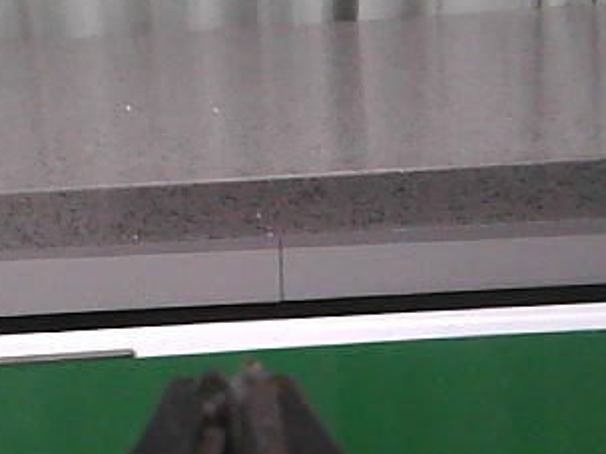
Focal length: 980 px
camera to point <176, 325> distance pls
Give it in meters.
Approximately 0.64 metres
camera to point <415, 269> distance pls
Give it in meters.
Approximately 0.63 metres
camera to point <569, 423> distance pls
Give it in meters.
Approximately 0.38 metres
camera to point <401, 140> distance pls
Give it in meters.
Approximately 0.66 metres
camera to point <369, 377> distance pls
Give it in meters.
Approximately 0.42 metres
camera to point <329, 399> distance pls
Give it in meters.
Approximately 0.40 metres
